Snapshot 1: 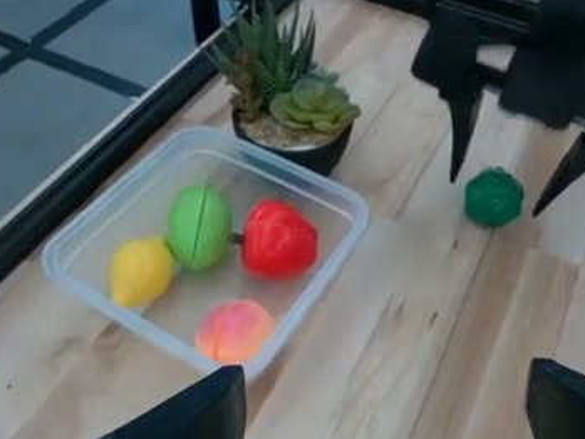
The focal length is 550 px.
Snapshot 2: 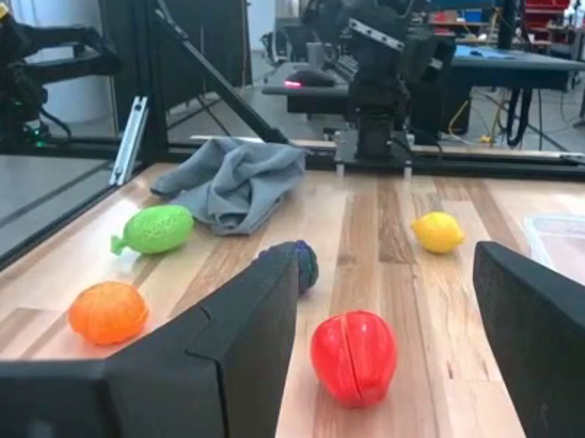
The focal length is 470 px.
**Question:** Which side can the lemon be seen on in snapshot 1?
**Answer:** Left

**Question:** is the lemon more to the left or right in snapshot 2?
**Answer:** Right

